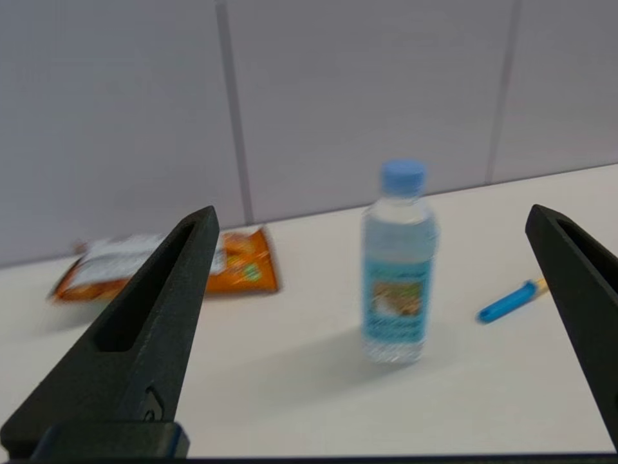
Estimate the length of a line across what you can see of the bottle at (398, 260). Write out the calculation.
Actual span ≈ 5.3 cm
Edges: (363, 260), (432, 261)
Span in pixels = √((432 − 363)² + (261 − 260)²) = 69 px
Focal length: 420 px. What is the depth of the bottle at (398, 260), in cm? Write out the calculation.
Distance = focal length × actual span / span in pixels = 420 × 5.3 / 69 = 32.3 cm
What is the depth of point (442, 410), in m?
0.325
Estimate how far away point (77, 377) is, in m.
0.067
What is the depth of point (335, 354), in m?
0.378
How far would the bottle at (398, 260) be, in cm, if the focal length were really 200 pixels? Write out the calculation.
Distance = focal length × actual span / span in pixels = 200 × 5.3 / 69 = 15.4 cm
